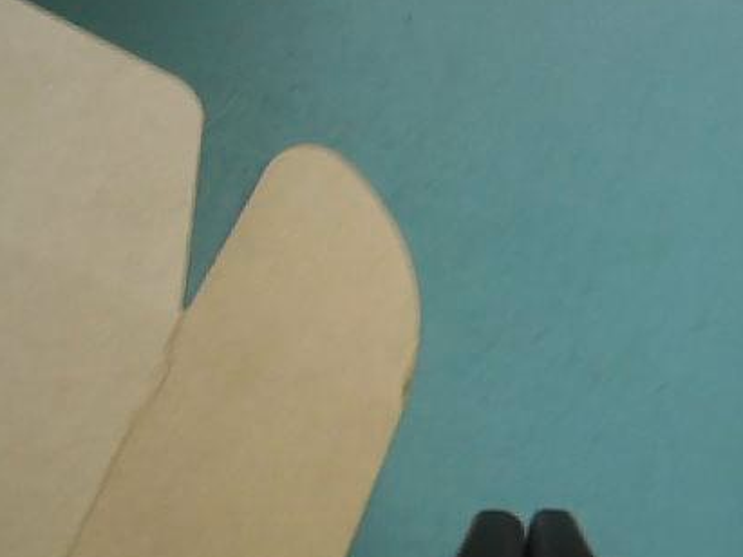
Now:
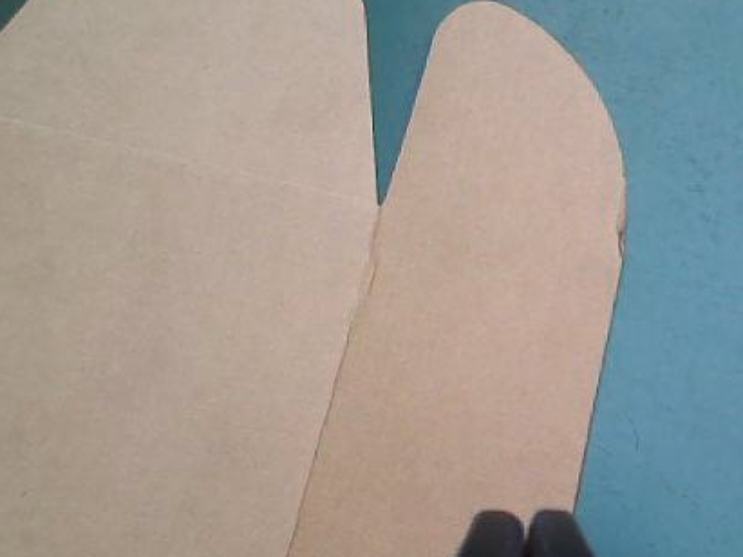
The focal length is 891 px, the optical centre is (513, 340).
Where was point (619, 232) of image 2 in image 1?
[404, 384]
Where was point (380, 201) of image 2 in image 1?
[184, 308]
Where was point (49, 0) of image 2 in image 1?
out of view
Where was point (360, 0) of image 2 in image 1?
[201, 110]
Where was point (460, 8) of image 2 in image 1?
[297, 147]
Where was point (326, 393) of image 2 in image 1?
[95, 489]
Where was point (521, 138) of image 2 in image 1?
[331, 276]
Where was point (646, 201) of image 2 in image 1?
[431, 357]
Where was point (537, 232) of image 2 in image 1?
[331, 366]
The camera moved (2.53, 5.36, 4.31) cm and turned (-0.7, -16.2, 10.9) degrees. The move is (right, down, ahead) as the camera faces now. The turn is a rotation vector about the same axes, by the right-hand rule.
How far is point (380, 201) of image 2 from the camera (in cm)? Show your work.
Match in image 1: (184, 308)
Lens distortion: small
Corrected for the turn = (184, 308) rotated by (0.7, 16.2, -10.9) degrees = (447, 335)
Disparity in y = 335 − 201 = 134 px
Pixels from centre = 335 − 340 = -5 px
Depth = (focal length × move down − pixels from centre × move ahead) / disparity = (891 × 5.36 − (-5) × 4.31) / 134 = (4775.76 − (-21.55)) / 134 = 4797.31 / 134 = 35.8 cm
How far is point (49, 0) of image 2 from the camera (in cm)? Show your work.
Match in image 1: out of view, so can't triangulate
Depth ≈ 39.3 cm
